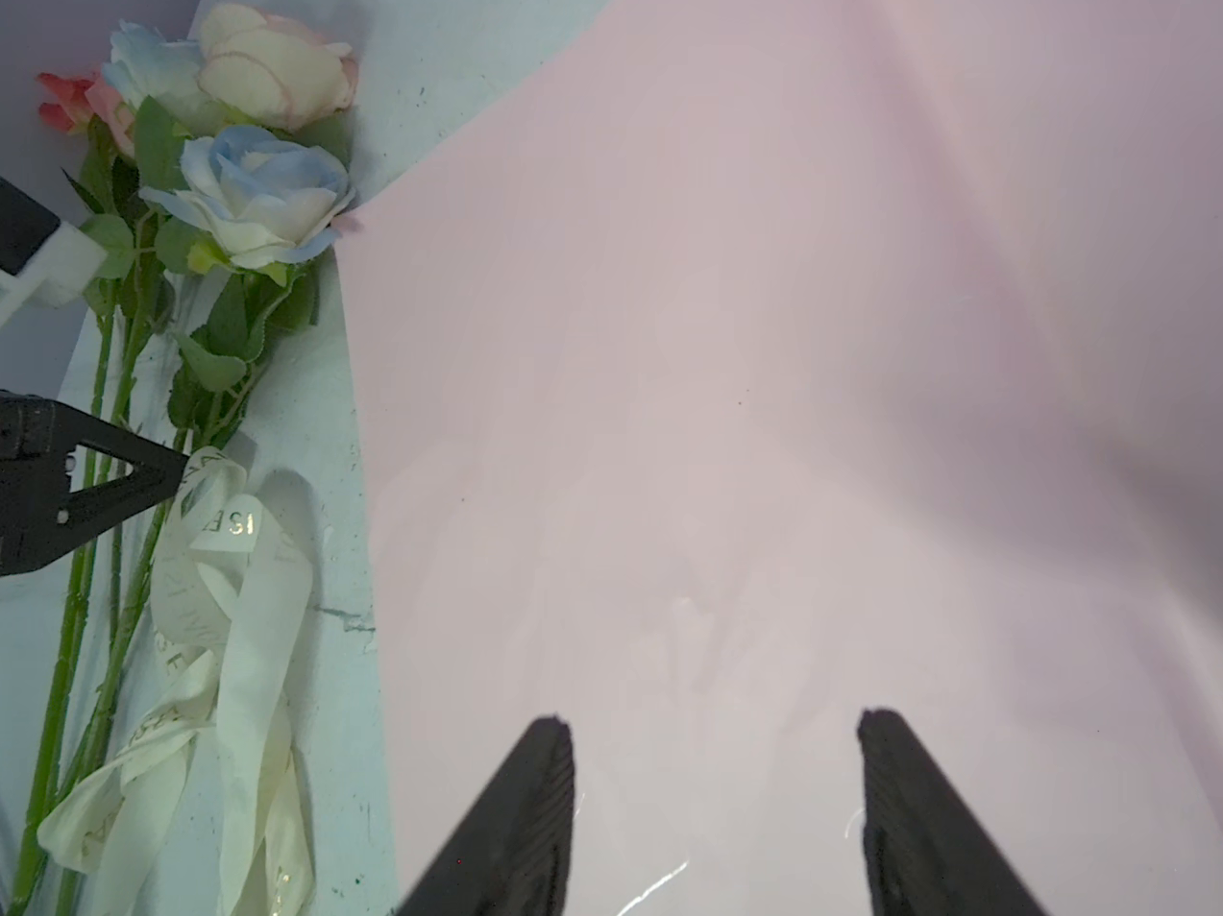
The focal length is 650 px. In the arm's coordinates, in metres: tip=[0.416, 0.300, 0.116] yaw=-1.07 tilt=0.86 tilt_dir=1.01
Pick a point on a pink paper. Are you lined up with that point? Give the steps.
Pink paper: at (1010, 81)
Spot straight below the gripper: (867, 660)
Gap right in the picture ≈ 0.051 m
Gap up in the picture ≈ 0.145 m
Picture right, in the arm's axes = (cos(yaw), sin(yaw)) = (cos(-1.07), sin(-1.07)) = (0.480, -0.877)
Picture up, in the arm's axes = (-sin(yaw), cos(yaw)) = (0.877, 0.480)
Move = gap right × picture right + gap up × picture up = 0.051 × (0.480, -0.877) + 0.145 × (0.877, 0.480) = (0.152, 0.025) m
New position = tip + move = (0.416, 0.300) + (0.152, 0.025) = (0.568, 0.325) m
Length of the move = √(0.152² + 0.025²) = 0.154 m
Lined up (within 0.02 m)? 0.154 ≥ 0.02, so no
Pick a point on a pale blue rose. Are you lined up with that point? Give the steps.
Pale blue rose: at (266, 193)
Spot straight below the gripper: (867, 660)
Gap right in the picture ≈ -0.247 m
Gap up in the picture ≈ 0.173 m
Picture right, in the arm's axes = (cos(yaw), sin(yaw)) = (cos(-1.07), sin(-1.07)) = (0.480, -0.877)
Picture up, in the arm's axes = (-sin(yaw), cos(yaw)) = (0.877, 0.480)
Move = gap right × picture right + gap up × picture up = -0.247 × (0.480, -0.877) + 0.173 × (0.877, 0.480) = (0.033, 0.300) m
New position = tip + move = (0.416, 0.300) + (0.033, 0.300) = (0.449, 0.600) m
Length of the move = √(0.033² + 0.300²) = 0.302 m
Lined up (within 0.02 m)? 0.302 ≥ 0.02, so no
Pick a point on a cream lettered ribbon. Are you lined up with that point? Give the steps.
Cream lettered ribbon: at (229, 590)
Spot straight below the gripper: (867, 660)
Gap right in the picture ≈ -0.288 m
Gap up in the picture ≈ 0.012 m
Picture right, in the arm's axes = (cos(yaw), sin(yaw)) = (cos(-1.07), sin(-1.07)) = (0.480, -0.877)
Picture up, in the arm's axes = (-sin(yaw), cos(yaw)) = (0.877, 0.480)
Move = gap right × picture right + gap up × picture up = -0.288 × (0.480, -0.877) + 0.012 × (0.877, 0.480) = (-0.128, 0.258) m
New position = tip + move = (0.416, 0.300) + (-0.128, 0.258) = (0.288, 0.558) m
Length of the move = √((-0.128)² + 0.258²) = 0.288 m
Lined up (within 0.02 m)? 0.288 ≥ 0.02, so no
